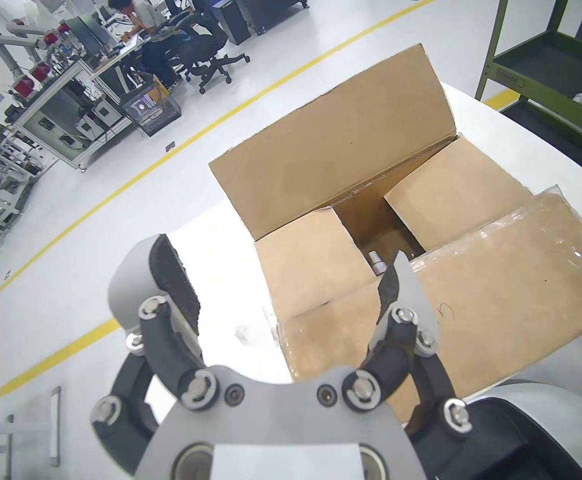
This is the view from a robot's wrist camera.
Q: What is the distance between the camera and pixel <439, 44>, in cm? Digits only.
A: 151.0
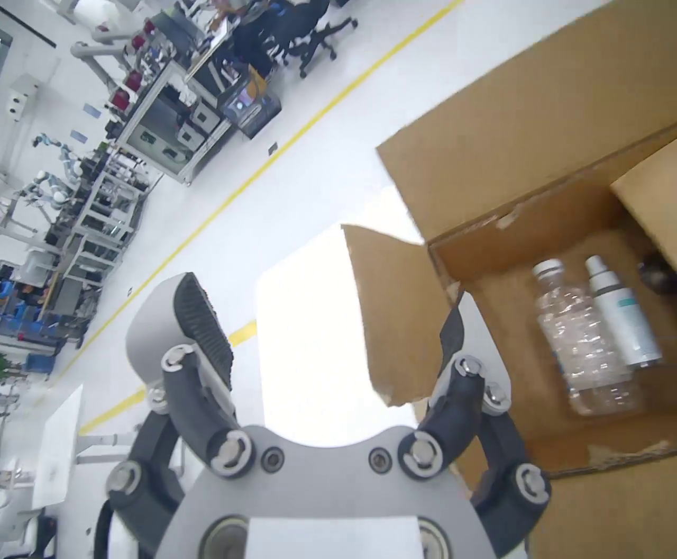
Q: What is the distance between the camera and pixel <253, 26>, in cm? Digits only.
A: 241.7
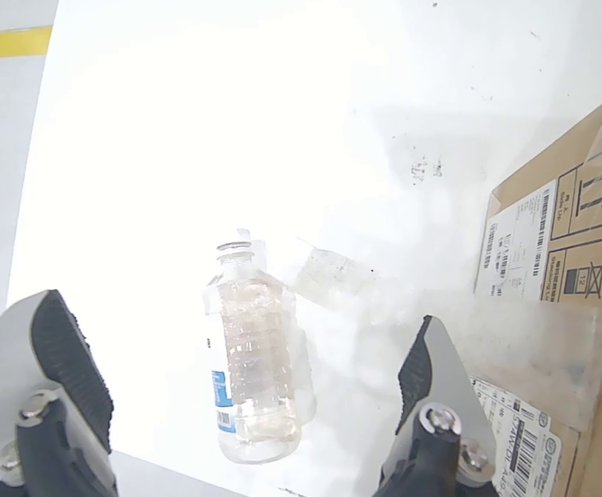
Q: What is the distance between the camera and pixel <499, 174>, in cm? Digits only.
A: 30.4
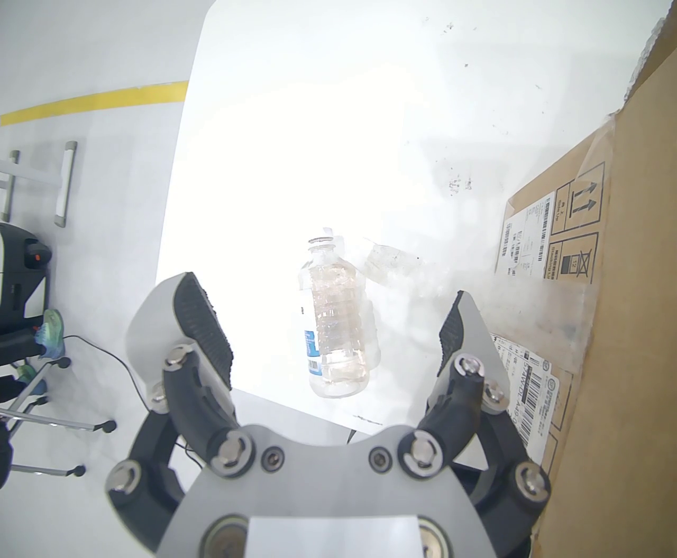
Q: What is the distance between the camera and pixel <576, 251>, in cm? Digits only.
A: 13.2
